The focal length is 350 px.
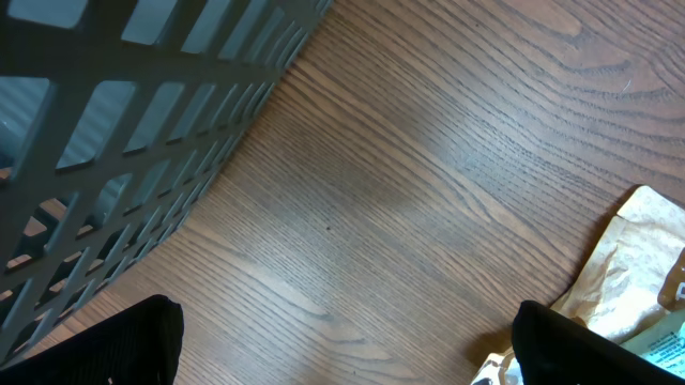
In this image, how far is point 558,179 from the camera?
0.250m

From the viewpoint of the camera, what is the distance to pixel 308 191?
280 mm

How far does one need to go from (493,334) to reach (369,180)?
0.542 ft

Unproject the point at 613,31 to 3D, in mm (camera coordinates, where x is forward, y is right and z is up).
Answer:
(223, 175, 105)

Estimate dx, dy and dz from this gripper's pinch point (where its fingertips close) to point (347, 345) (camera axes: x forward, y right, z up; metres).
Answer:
(0.215, 0.004, -0.103)

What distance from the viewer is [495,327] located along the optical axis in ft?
0.935

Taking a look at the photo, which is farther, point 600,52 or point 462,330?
point 462,330

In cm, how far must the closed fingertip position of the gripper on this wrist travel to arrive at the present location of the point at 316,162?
18.8

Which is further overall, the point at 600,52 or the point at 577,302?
the point at 577,302

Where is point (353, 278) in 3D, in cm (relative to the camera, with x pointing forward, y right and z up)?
(29.3, 0.8, -7.2)

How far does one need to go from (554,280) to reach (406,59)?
0.204m

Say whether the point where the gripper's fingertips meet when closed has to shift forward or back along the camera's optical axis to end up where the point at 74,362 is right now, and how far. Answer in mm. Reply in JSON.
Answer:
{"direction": "back", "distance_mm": 34}

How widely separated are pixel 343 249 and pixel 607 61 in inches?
9.01

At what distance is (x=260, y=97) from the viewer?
9.35 inches

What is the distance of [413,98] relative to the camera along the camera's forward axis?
25.1 cm

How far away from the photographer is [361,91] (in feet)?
0.837

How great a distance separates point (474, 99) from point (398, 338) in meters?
0.205

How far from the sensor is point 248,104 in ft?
0.718

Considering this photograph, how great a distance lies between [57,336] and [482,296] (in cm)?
42.6

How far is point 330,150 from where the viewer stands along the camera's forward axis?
0.269 m

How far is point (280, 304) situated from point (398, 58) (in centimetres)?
22.6

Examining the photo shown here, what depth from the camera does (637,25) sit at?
220 mm

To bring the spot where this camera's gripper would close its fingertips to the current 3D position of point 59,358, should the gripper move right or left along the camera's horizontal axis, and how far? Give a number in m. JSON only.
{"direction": "left", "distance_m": 0.049}

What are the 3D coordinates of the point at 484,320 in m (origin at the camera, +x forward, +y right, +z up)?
(0.285, 0.115, -0.105)

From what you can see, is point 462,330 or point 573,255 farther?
point 462,330
